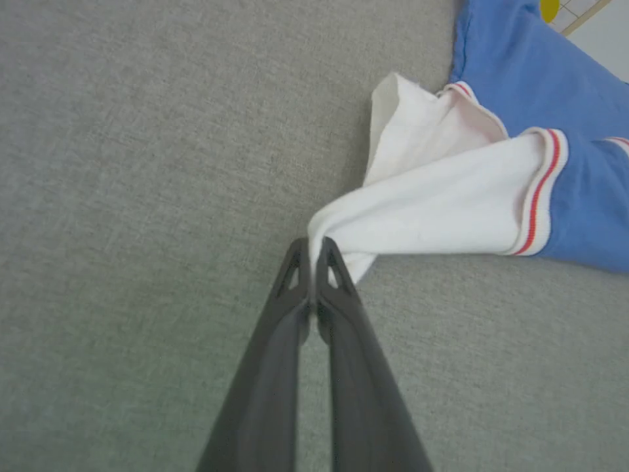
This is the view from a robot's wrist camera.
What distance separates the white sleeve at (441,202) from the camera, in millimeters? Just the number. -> 130
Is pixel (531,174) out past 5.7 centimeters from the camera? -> yes
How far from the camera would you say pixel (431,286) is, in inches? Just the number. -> 5.9
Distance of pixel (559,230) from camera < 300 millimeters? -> yes
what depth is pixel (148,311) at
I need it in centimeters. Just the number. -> 11.2
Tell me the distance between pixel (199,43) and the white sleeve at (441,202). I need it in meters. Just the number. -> 0.130
